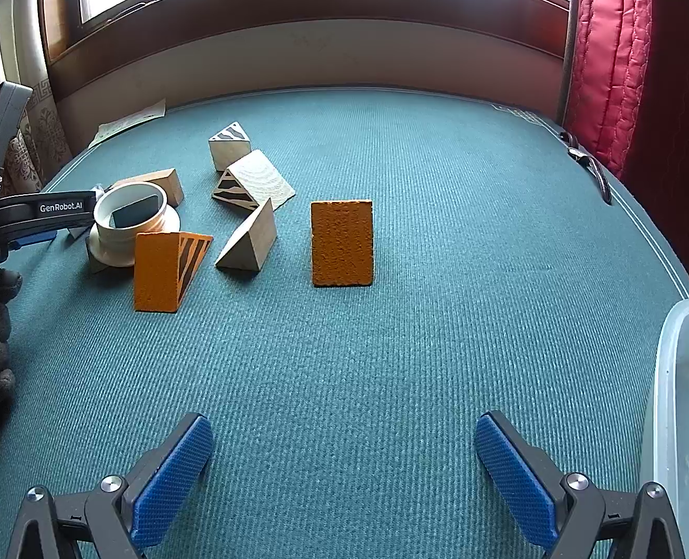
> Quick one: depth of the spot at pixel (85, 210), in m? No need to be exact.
Approximately 0.16 meters.
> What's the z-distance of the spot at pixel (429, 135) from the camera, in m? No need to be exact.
I'd estimate 0.29 meters.
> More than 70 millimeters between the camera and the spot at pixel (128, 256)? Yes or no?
Yes
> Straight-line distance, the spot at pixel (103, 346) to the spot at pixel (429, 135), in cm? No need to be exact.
Best guess: 32 centimeters.
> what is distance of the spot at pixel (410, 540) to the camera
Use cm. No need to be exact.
The spot at pixel (410, 540) sits about 8 centimeters away.
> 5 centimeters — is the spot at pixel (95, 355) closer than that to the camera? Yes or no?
No
